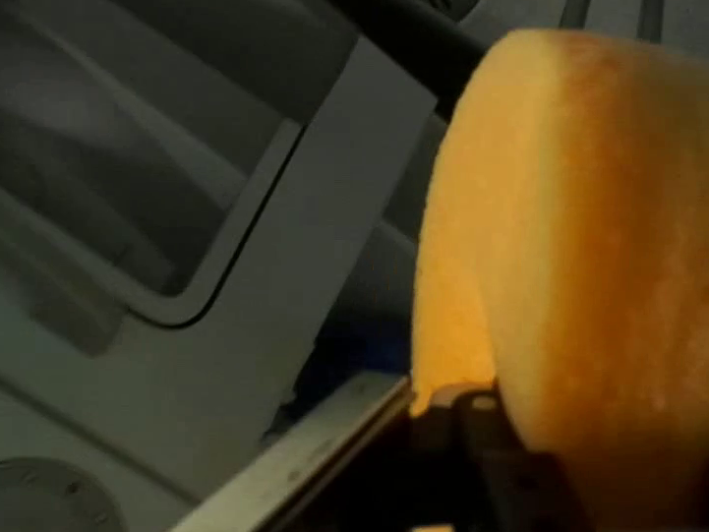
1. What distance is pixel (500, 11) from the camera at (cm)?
About 95.0 cm.
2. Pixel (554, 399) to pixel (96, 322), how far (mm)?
The distance is about 198 mm.
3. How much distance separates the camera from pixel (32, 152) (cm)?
It's roughly 30.0 cm from the lens.
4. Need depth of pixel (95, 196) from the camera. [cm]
30.3 cm from the camera.
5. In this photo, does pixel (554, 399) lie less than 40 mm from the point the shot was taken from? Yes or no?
No.
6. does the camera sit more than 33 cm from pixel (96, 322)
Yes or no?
No.
